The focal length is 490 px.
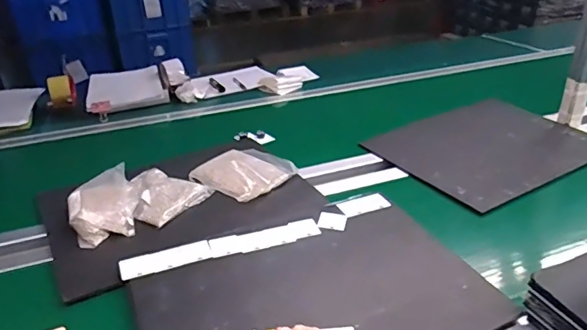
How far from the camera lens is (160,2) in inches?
94.33

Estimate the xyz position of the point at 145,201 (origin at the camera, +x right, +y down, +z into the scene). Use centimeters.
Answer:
(-27.7, 6.9, 91.3)

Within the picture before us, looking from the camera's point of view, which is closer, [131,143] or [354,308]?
[354,308]

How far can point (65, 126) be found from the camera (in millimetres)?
1286

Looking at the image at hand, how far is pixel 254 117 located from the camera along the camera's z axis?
144.9 centimetres

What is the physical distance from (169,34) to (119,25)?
0.932ft

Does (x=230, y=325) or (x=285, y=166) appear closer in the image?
(x=230, y=325)

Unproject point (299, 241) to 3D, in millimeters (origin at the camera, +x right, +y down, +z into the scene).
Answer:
(10, 130, 822)

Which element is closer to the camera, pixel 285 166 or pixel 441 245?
pixel 441 245

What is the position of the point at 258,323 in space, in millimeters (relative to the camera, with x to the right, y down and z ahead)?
(-48, 217, 665)

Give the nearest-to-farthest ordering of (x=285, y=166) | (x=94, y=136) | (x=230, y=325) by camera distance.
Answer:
1. (x=230, y=325)
2. (x=285, y=166)
3. (x=94, y=136)

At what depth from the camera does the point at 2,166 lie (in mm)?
1204

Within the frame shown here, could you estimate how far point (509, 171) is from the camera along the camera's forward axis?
1.01 meters

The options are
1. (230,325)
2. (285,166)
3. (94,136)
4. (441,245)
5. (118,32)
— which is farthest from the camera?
(118,32)

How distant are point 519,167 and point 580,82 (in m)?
0.33

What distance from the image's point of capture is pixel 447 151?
1.08 metres

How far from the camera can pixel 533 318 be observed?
0.67 meters

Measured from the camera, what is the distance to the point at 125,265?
765 millimetres

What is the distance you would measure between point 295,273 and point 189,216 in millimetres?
252

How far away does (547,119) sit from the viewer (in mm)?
1238

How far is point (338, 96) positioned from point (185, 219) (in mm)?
752

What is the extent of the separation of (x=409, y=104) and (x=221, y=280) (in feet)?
3.00

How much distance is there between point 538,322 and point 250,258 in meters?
0.43
